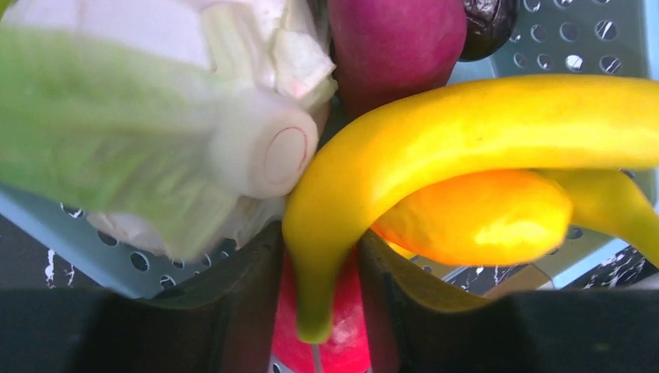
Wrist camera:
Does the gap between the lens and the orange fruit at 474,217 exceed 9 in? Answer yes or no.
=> no
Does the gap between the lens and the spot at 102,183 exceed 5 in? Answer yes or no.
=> no
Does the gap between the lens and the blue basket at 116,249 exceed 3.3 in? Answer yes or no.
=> yes
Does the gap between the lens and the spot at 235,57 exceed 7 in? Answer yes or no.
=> no
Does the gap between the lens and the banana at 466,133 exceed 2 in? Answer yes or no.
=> yes
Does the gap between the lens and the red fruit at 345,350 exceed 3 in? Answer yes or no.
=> yes
